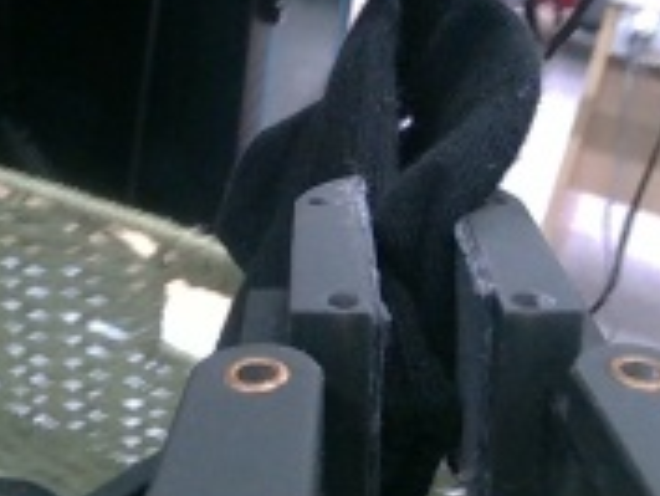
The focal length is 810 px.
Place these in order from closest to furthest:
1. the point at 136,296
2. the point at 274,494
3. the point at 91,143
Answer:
1. the point at 274,494
2. the point at 136,296
3. the point at 91,143

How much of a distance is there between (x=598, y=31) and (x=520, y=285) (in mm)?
1422

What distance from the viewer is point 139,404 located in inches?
11.83

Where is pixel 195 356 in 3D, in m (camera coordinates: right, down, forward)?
(-0.045, 0.036, 0.276)

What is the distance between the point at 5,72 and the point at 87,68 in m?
0.163

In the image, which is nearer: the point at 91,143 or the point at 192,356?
the point at 192,356

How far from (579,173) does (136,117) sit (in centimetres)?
79.7

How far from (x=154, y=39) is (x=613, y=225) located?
0.877m

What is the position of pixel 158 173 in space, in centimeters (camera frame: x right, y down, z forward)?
(-31.7, -13.9, 149.9)

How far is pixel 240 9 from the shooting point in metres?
1.431

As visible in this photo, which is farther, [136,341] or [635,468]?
[136,341]

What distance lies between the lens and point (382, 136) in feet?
0.383

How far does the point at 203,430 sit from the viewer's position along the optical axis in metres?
0.064

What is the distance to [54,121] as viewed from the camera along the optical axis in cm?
150.9

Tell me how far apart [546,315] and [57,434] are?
28.8cm

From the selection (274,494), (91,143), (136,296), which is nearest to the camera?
(274,494)

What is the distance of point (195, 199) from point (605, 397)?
5.110 feet

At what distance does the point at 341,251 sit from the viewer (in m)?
0.088

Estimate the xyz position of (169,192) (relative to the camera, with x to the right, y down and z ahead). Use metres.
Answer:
(-0.304, -0.108, 1.539)

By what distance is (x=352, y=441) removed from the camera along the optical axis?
81 mm

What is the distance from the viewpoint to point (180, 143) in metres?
1.498

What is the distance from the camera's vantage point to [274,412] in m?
0.067
